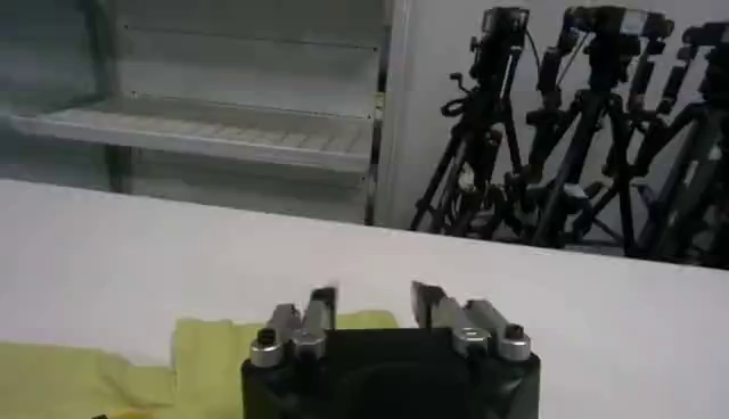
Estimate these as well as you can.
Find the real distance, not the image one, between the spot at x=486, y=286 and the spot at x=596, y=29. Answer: About 79.5 cm apart.
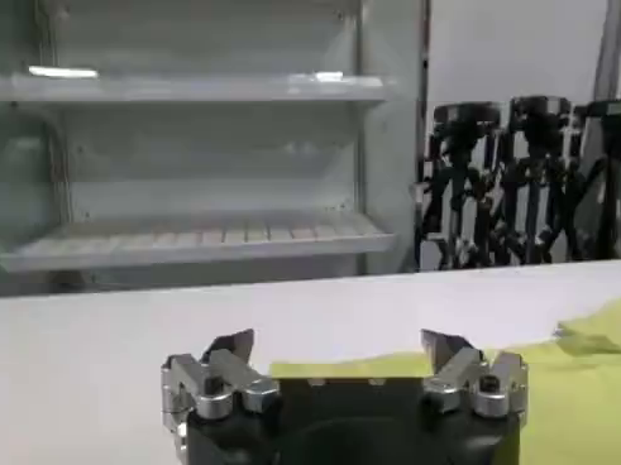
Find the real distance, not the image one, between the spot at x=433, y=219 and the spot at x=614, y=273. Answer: About 72.4 cm apart.
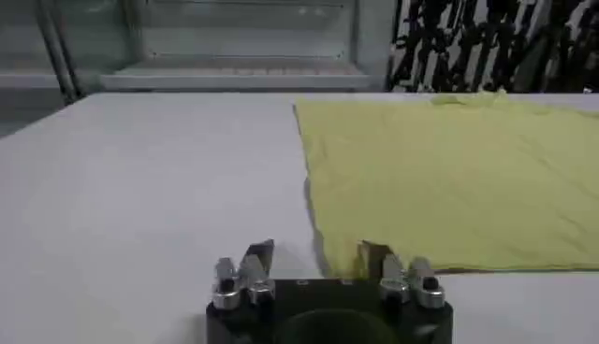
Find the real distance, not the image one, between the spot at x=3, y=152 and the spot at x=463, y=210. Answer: About 50.9 cm apart.
